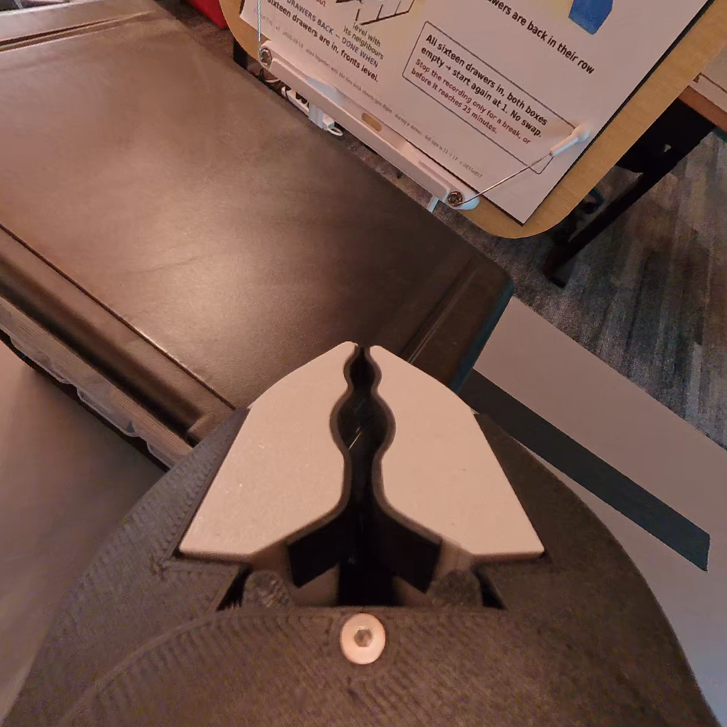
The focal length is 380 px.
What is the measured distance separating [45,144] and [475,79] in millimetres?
263

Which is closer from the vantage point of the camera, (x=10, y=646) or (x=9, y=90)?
(x=9, y=90)

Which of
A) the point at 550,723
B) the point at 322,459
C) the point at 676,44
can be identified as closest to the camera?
the point at 550,723

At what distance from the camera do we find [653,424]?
494 millimetres

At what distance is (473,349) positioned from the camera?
0.165 metres

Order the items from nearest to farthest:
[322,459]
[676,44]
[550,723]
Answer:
[550,723]
[322,459]
[676,44]

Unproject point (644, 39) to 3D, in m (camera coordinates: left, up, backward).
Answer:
(-0.165, 0.190, -0.230)

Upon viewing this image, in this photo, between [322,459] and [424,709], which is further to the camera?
[322,459]

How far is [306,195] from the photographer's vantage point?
0.574 ft

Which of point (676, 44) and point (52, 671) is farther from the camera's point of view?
point (676, 44)

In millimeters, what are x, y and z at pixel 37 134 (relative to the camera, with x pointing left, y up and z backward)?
(123, 86, -146)

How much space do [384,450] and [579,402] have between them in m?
0.468

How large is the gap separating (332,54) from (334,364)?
305 millimetres

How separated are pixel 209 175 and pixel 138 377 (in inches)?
3.71

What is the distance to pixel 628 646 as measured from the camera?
0.052 m

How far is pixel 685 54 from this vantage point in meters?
0.227

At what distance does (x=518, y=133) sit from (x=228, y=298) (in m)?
0.256

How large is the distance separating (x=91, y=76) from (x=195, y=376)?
0.149 m

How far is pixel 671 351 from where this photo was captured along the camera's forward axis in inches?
69.55

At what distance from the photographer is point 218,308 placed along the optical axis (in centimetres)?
13.6

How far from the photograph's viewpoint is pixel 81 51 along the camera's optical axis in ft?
0.567

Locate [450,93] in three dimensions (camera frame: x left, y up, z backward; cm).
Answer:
(-6.3, 19.6, -28.4)

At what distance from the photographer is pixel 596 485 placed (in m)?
0.422
